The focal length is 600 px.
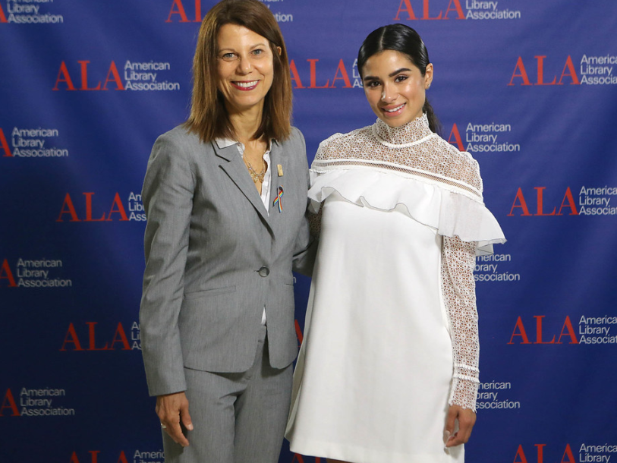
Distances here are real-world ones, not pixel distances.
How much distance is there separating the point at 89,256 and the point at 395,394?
1698 millimetres

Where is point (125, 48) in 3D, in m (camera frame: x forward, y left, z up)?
(2.73, 0.83, 0.83)

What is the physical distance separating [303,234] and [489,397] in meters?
1.57

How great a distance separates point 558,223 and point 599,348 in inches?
24.3

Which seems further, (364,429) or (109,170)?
(109,170)

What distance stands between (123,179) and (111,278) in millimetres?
458

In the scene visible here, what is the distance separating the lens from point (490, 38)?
2754 millimetres

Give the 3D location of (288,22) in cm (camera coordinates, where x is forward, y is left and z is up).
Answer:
(276, 9, 96)

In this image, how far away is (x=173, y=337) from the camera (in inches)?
59.8

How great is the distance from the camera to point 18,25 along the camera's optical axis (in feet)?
8.83

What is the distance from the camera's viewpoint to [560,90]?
9.02ft

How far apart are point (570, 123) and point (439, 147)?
1.33 meters

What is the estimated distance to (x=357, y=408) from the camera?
5.58 feet

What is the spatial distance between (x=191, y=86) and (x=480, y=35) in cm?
134

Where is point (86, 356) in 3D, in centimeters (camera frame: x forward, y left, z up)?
(281, 103, -58)

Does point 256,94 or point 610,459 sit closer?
point 256,94

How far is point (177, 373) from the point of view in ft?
4.93

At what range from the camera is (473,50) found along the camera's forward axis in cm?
276

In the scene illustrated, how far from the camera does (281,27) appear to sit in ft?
9.06

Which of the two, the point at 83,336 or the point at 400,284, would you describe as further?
the point at 83,336

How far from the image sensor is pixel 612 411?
9.34ft
